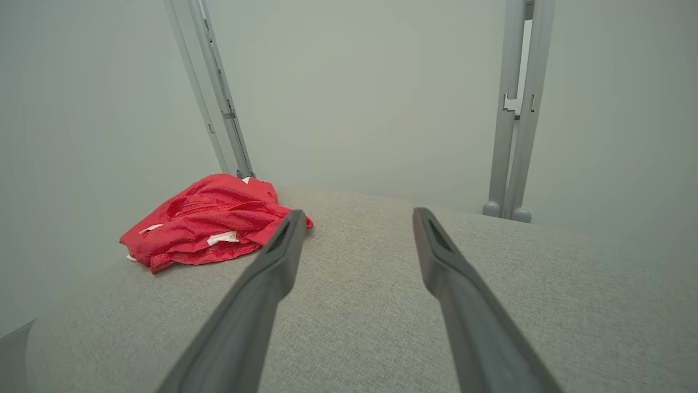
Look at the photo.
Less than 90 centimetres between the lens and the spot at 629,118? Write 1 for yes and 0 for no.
1
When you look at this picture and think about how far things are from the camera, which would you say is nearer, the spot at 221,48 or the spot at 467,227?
spot at 467,227
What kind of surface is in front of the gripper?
It is a plain, light grey-beige surface with a finely textured, fabric-like look.
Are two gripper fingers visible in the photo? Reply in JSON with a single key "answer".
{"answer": "yes"}
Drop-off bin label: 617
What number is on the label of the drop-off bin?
The drop-off bin is labelled 617.
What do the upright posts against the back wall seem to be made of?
They seem to be made of metal, with a silvery-grey finish.
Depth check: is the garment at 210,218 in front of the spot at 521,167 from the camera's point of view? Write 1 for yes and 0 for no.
1
